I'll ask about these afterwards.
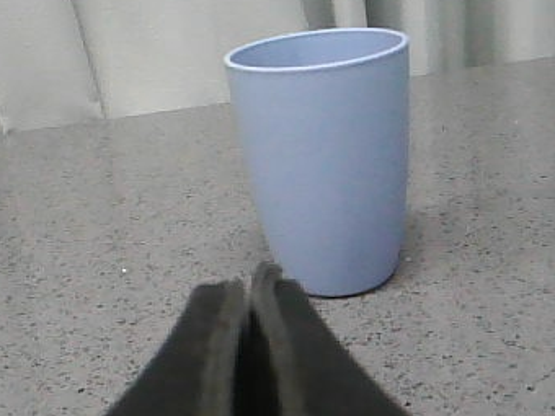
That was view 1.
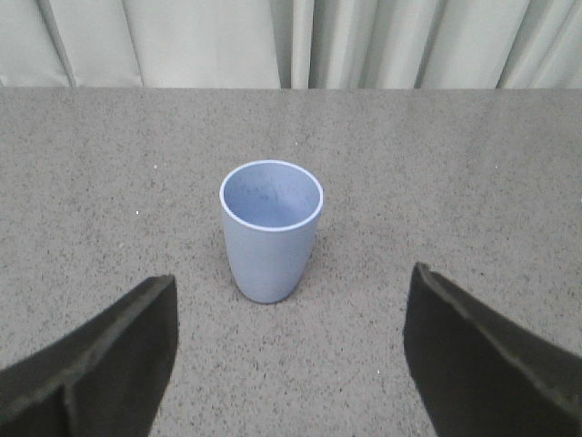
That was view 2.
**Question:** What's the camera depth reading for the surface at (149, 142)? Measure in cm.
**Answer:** 53.9 cm

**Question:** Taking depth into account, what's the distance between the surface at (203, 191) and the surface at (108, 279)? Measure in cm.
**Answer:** 13.7 cm

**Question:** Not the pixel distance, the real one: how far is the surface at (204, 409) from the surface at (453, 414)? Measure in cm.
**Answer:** 26.7 cm

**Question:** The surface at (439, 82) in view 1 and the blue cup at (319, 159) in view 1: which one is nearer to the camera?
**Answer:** The blue cup at (319, 159) in view 1

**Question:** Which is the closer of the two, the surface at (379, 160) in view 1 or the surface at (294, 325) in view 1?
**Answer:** The surface at (294, 325) in view 1

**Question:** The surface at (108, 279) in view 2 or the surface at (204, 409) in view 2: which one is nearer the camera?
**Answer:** The surface at (204, 409) in view 2

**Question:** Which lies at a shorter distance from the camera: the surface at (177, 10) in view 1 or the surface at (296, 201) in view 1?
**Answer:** The surface at (296, 201) in view 1

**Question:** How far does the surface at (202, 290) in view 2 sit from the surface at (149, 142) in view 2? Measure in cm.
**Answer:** 23.1 cm

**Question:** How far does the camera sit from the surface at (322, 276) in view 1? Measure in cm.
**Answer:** 34.4 cm

